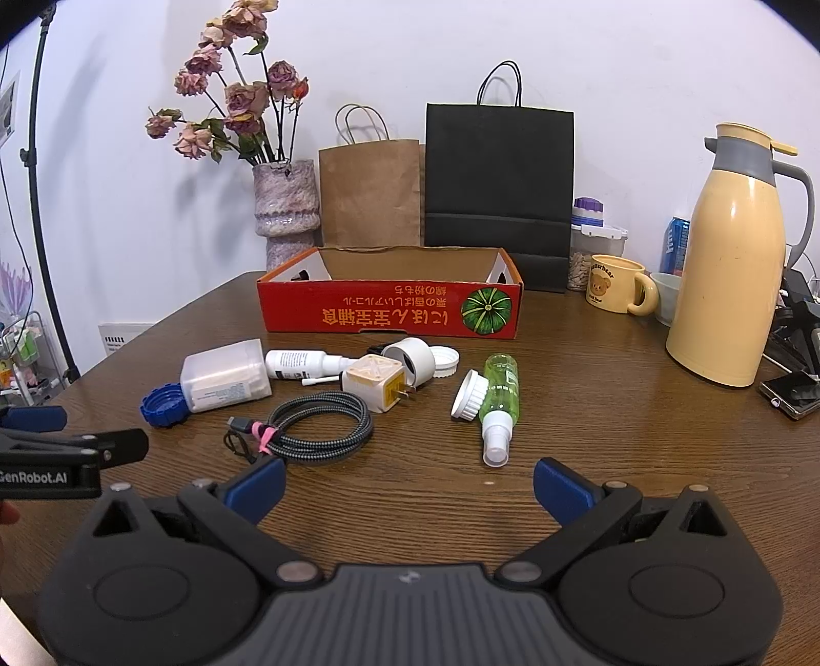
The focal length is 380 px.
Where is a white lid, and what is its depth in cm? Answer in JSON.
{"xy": [471, 394], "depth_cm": 29.0}
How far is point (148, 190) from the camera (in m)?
0.78
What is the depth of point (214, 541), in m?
0.07
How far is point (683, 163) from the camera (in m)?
0.55
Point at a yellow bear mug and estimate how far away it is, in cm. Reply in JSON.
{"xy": [619, 285], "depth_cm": 52.6}
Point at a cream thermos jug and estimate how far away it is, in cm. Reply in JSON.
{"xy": [718, 320], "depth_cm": 32.6}
